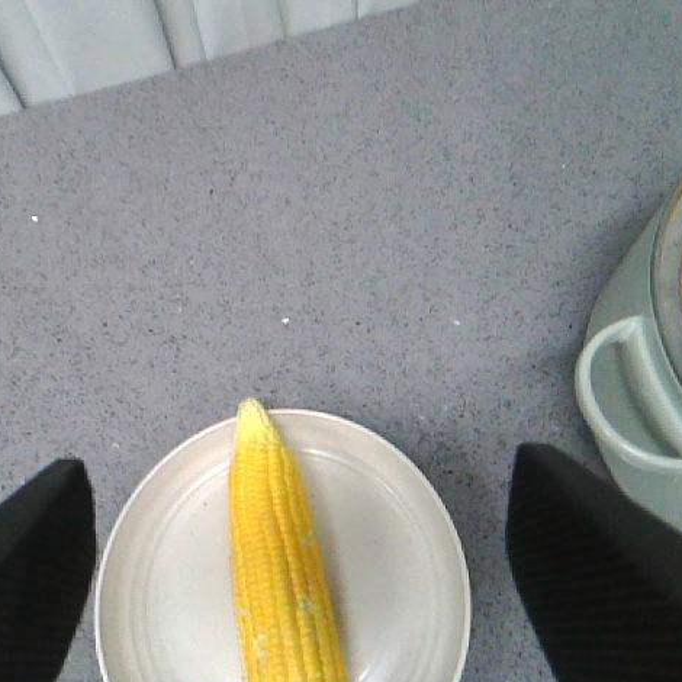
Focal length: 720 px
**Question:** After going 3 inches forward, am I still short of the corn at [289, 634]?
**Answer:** yes

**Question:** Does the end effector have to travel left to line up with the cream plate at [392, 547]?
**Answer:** no

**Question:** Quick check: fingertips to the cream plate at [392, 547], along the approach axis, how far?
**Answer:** The cream plate at [392, 547]: 223 millimetres.

